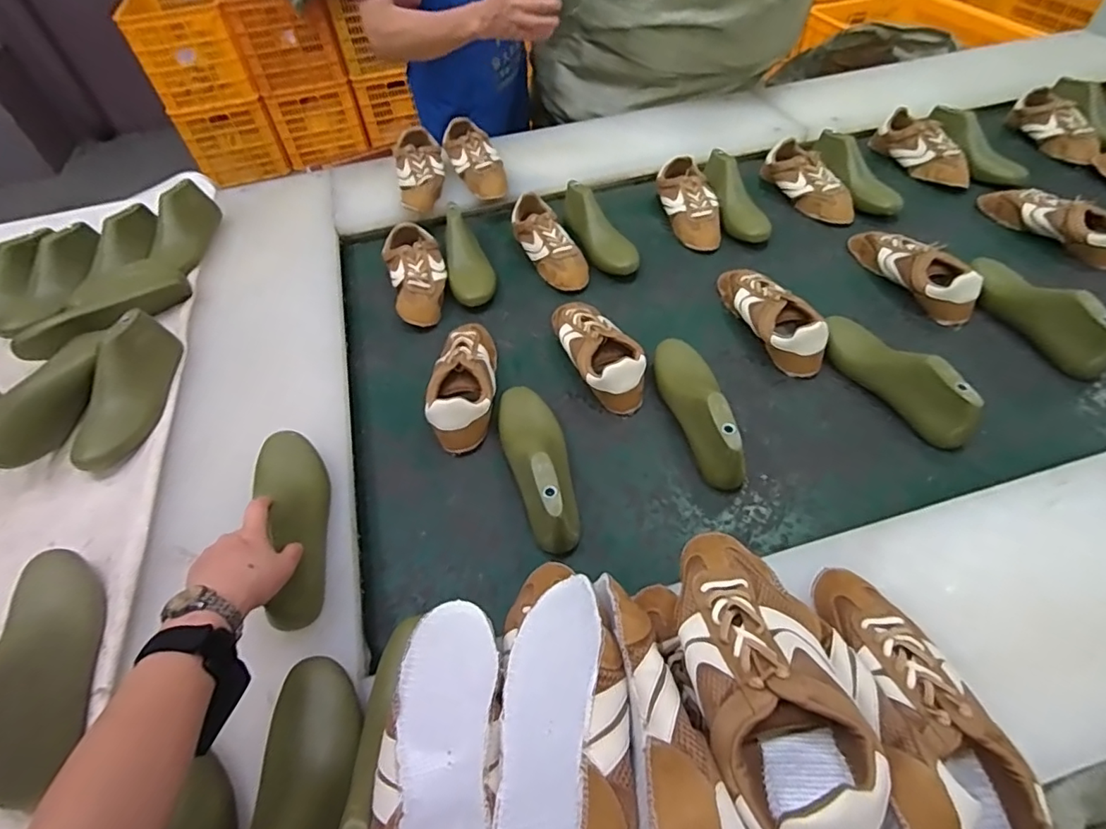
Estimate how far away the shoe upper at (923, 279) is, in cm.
89.0
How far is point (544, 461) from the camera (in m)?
0.64
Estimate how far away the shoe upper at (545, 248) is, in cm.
98.4
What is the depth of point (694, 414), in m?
0.68
